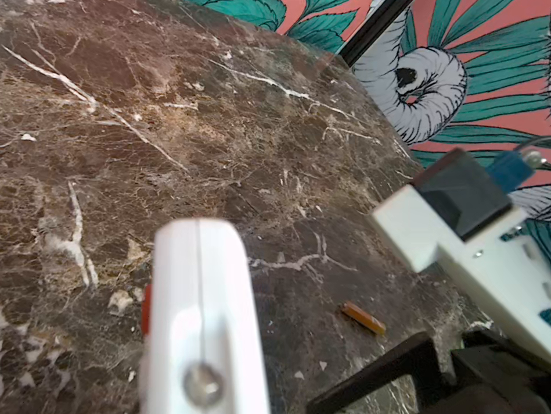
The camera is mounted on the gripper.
When the remote control at (206, 369) and the point at (274, 375) are compared by distance to the camera, the closer is the remote control at (206, 369).
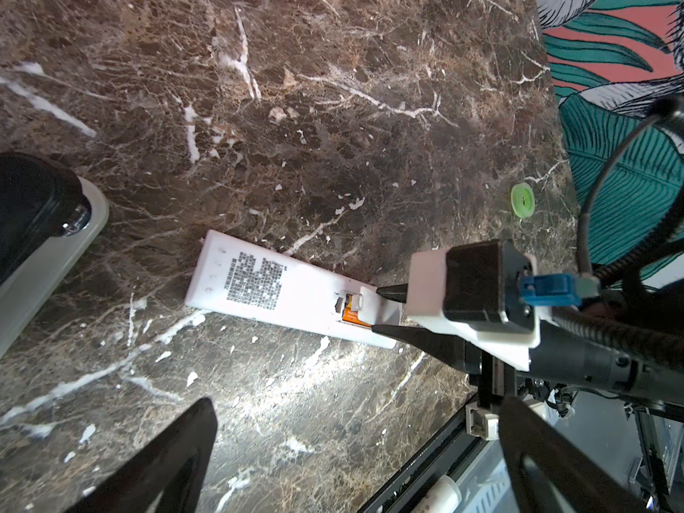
When the slim white rectangular remote control at (263, 288) and the point at (612, 237) are compared by distance to the camera, the closer is the slim white rectangular remote control at (263, 288).
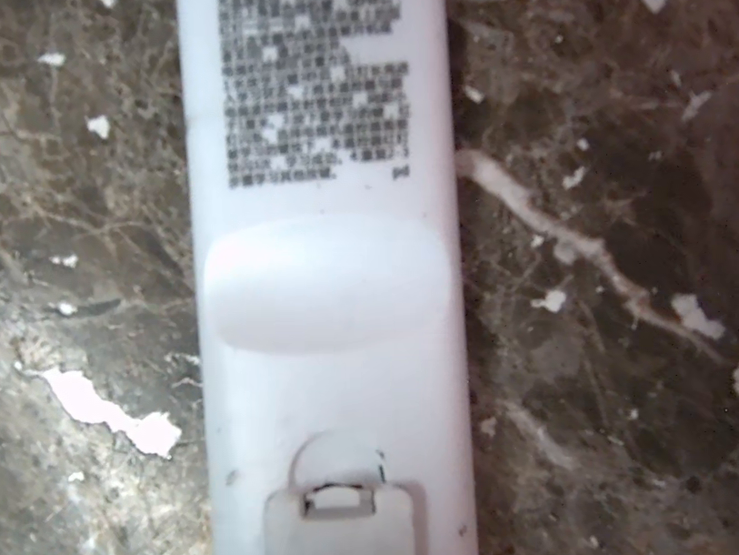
When the remote control at (332, 307) and the point at (4, 301) are compared by distance to the camera, the closer is the remote control at (332, 307).
